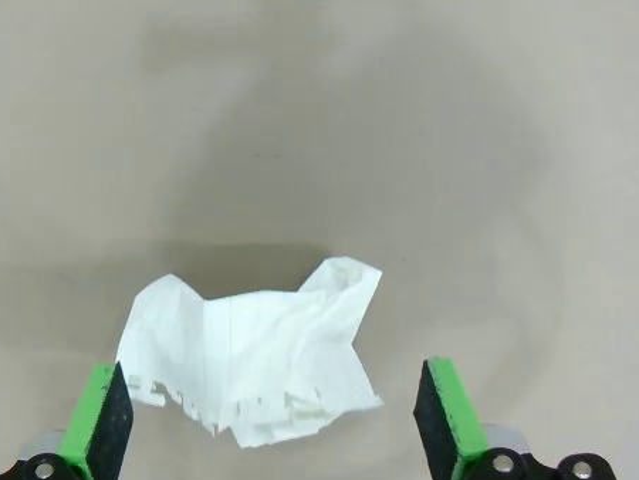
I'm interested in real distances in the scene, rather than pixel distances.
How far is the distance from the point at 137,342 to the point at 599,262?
17.3 centimetres

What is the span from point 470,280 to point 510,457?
0.314 ft

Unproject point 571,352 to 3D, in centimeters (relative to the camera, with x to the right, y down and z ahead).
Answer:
(10.8, 4.8, 19.9)

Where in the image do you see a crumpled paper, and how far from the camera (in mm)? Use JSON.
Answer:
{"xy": [250, 358], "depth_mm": 136}

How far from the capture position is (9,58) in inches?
5.54

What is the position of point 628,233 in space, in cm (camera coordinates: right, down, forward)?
(12.5, -0.2, 18.2)

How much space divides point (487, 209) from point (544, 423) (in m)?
0.112

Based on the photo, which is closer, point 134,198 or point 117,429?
point 117,429

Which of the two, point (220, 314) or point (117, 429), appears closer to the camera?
point (117, 429)

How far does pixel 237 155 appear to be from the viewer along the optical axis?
0.524 feet

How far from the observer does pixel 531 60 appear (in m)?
0.157

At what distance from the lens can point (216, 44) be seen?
147mm

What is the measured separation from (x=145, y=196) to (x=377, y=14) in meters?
0.094

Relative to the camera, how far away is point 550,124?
0.165m

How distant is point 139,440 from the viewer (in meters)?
0.197

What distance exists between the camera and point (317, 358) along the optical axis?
13.7 centimetres

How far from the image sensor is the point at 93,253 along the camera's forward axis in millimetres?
167

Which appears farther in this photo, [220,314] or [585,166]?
[585,166]
